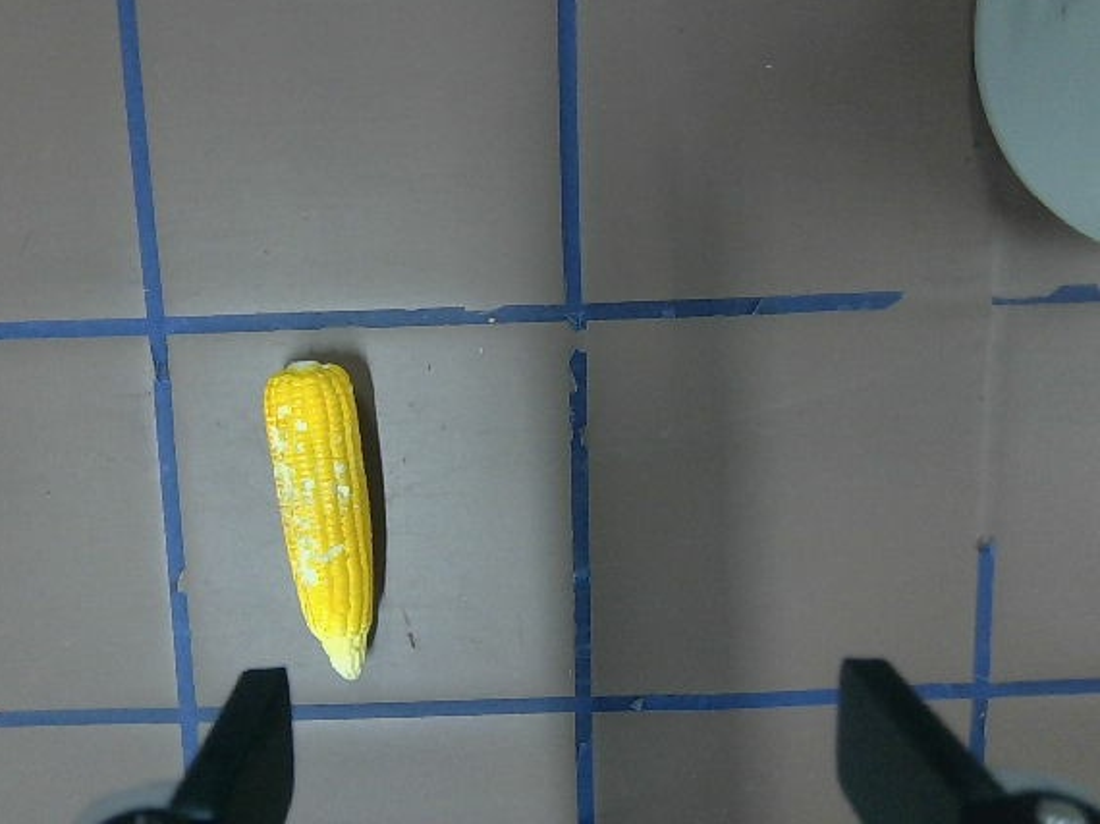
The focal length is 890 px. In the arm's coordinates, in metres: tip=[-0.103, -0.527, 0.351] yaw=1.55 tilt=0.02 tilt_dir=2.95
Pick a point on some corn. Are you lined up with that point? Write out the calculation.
Corn: at (309, 398)
Going straight down, the gripper lands at: (512, 404)
Offset right in the picture ≈ -0.108 m
Offset up in the picture ≈ 0.012 m
Picture right, in the arm's axes = (cos(yaw), sin(yaw)) = (cos(1.55), sin(1.55)) = (0.021, 1.000)
Picture up, in the arm's axes = (-sin(yaw), cos(yaw)) = (-1.000, 0.021)
Move = offset right × picture right + offset up × picture up = -0.108 × (0.021, 1.000) + 0.012 × (-1.000, 0.021) = (-0.014, -0.108) m
New position = tip + move = (-0.103, -0.527) + (-0.014, -0.108) = (-0.117, -0.635) m
Distance to move = √((-0.014)² + (-0.108)²) = 0.109 m
Lined up (within 0.02 m)? 0.109 ≥ 0.02, so no
